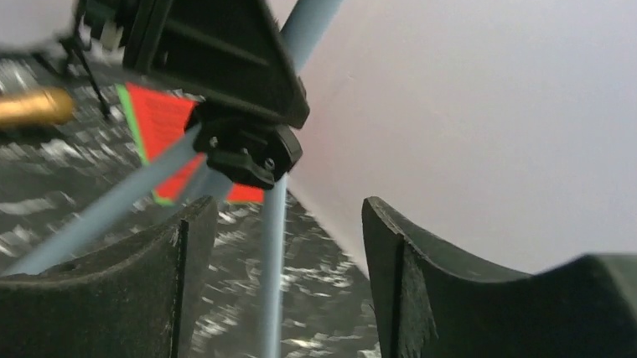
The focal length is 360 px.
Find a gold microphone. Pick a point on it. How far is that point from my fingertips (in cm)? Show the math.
Where the fingertips would meet: pixel (288, 203), depth ≈ 14.9 cm
Gold microphone: pixel (41, 106), depth ≈ 47.5 cm
Forward = object depth - fingertip depth = 47.5 - 14.9 = 32.6 cm
Right of the fingertips ≈ -34.4 cm
Down from the fingertips ≈ -8.8 cm
Distance = √(forward² + right² + down²) = √(32.6² + (-34.4)² + (-8.8)²) = 48.2 cm
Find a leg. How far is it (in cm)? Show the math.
Location: (110, 207)
Edges: (100, 198), (117, 219)
Size in the image = √((117 - 100)² + (219 - 198)²) = 27 px
Physical size ≈ 1.4 cm
Depth = focal length · physical size / size in the image = 360 · 1.4 / 27 = 18.7 cm
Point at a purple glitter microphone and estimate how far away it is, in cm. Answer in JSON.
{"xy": [4, 79], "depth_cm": 47.2}
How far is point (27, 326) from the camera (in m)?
0.05
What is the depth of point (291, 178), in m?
0.73
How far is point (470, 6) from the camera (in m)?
0.54
